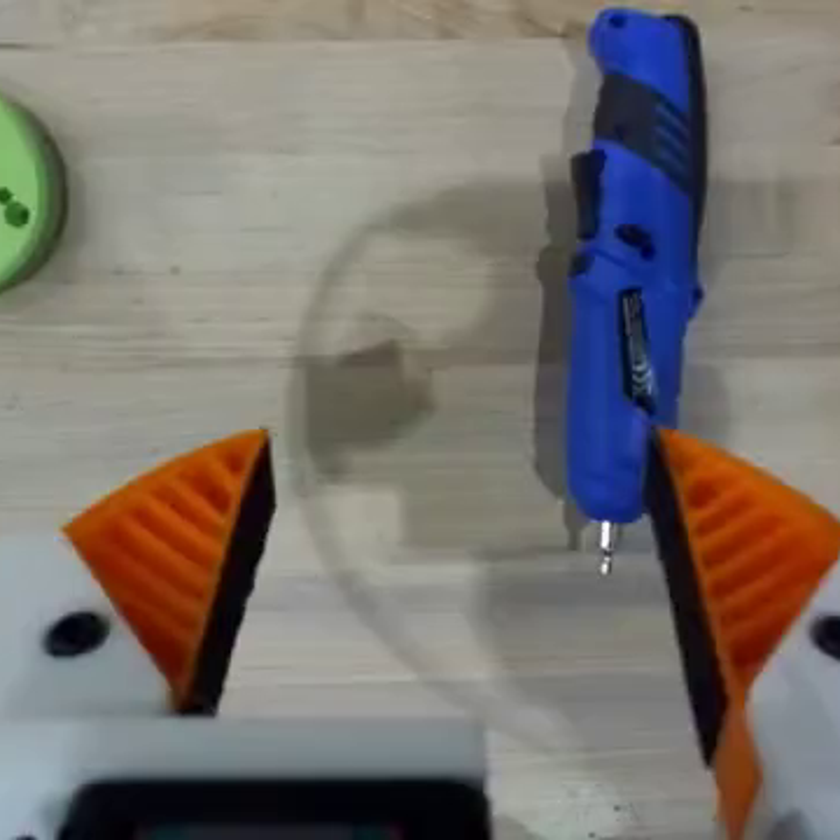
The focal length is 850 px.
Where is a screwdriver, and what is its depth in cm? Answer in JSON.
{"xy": [635, 278], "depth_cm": 33.2}
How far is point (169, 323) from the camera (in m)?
0.37
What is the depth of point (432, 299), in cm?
37.0
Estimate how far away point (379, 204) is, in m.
0.36
